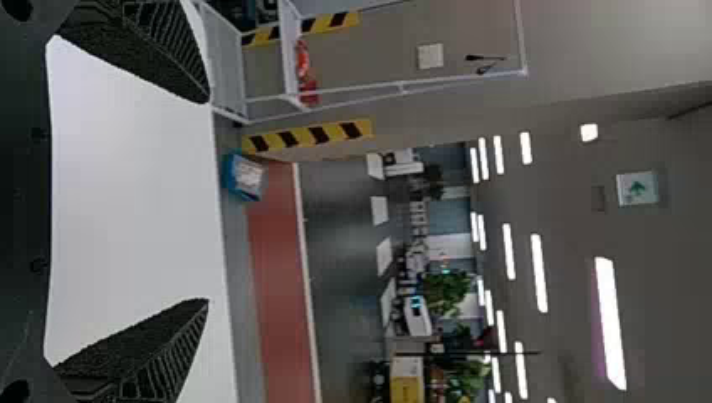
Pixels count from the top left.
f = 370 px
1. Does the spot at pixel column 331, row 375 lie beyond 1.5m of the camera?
Yes
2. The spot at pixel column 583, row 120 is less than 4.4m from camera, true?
Yes
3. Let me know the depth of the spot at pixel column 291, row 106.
Approx. 2.05m
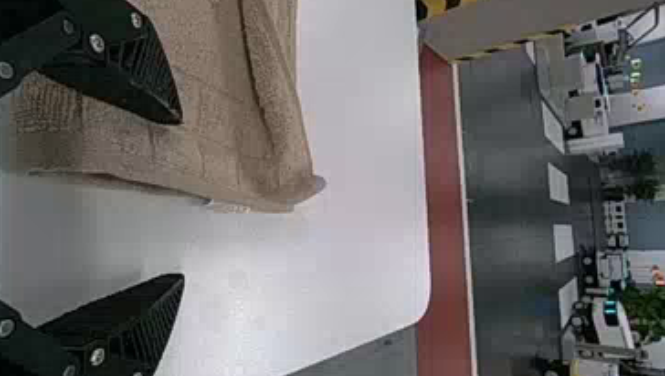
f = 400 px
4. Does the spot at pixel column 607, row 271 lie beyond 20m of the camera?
No
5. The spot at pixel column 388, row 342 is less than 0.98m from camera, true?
No
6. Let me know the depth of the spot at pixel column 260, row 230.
Approx. 0.25m
